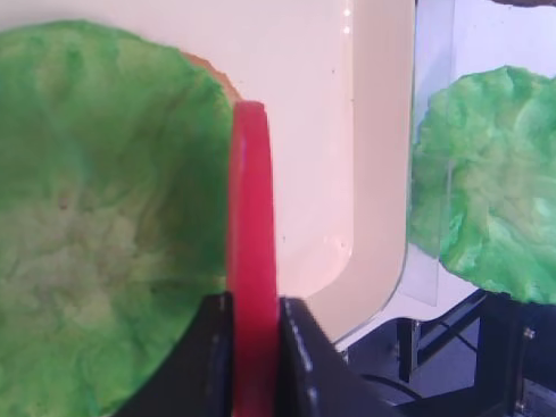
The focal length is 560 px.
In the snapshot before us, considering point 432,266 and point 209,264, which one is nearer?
point 209,264

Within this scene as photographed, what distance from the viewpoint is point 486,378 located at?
0.477 metres

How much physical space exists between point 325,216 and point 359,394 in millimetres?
182

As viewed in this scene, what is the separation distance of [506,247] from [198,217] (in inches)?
7.22

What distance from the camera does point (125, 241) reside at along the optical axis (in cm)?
16.5

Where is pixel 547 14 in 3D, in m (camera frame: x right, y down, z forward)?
(0.166, -0.121, 0.353)

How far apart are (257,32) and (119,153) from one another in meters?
0.078

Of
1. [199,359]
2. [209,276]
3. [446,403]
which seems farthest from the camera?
[446,403]

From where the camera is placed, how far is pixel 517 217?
11.11 inches

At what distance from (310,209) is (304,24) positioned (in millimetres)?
81

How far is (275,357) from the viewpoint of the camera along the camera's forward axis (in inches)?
4.12

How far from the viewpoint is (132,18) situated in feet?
0.551

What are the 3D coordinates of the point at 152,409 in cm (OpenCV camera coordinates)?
(-1.7, 2.7, 7.5)

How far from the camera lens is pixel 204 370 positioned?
8.5cm

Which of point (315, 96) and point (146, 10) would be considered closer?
point (146, 10)

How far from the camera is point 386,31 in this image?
9.05 inches

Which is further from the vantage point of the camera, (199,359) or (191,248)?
(191,248)

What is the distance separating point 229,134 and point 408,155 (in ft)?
0.337

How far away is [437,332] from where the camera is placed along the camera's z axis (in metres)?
2.029

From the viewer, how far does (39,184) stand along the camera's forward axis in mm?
141

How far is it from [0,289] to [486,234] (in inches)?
9.36

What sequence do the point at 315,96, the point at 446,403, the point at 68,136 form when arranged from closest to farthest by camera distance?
the point at 68,136
the point at 315,96
the point at 446,403

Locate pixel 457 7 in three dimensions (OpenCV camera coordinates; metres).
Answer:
(0.092, -0.103, 0.290)
